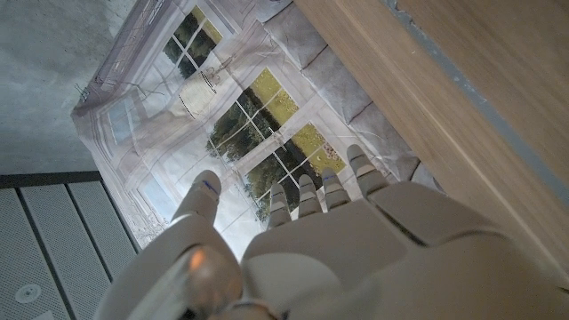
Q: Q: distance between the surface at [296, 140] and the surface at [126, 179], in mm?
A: Close to 588 millimetres.
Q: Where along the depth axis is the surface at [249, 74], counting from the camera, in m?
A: 0.584 metres or so.
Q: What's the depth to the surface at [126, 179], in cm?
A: It's 66.8 centimetres away.
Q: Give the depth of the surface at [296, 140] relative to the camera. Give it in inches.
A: I'd estimate 21.1 inches.
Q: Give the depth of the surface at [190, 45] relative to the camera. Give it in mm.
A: Roughly 671 millimetres from the viewpoint.
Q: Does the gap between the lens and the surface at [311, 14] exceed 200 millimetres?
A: yes
